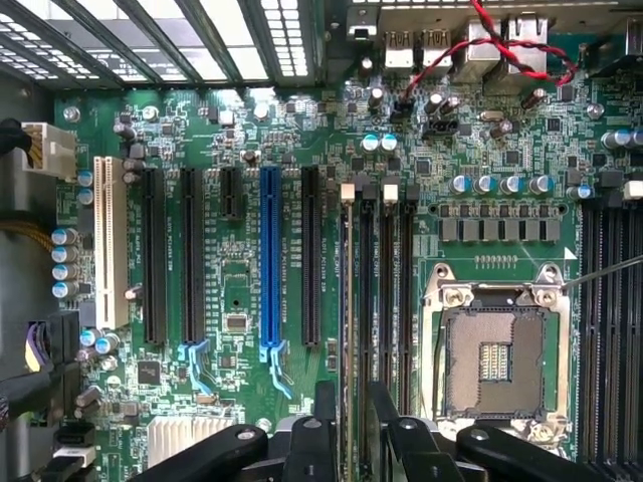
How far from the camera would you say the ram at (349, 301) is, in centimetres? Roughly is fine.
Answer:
Approximately 21 centimetres.
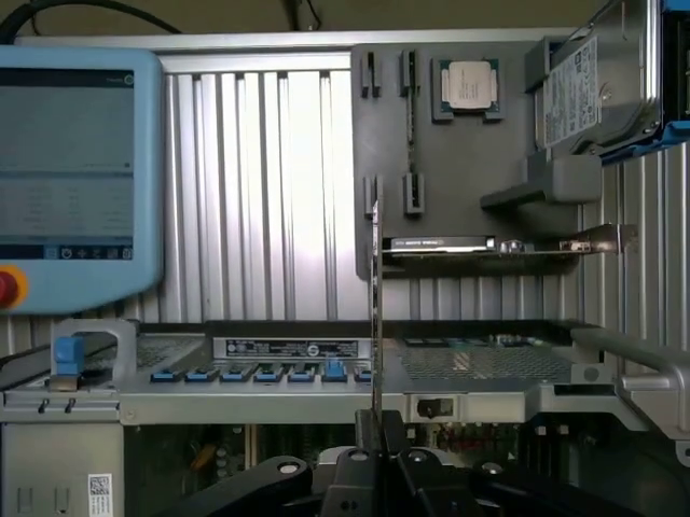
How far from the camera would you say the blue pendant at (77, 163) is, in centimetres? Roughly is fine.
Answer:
Approximately 36 centimetres.
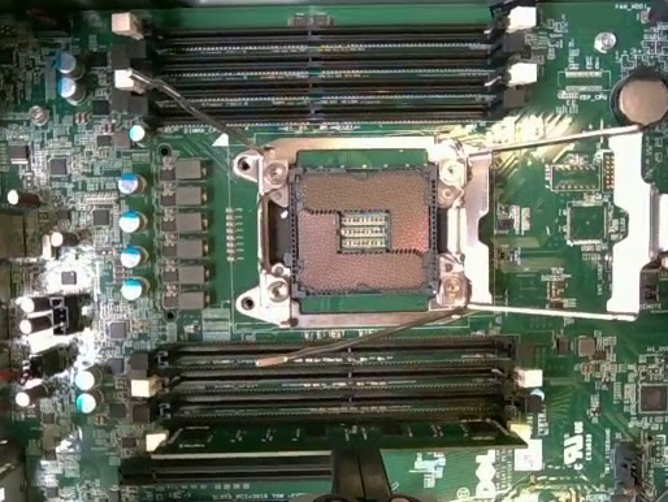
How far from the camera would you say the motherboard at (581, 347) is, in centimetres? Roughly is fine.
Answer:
Approximately 21 centimetres.
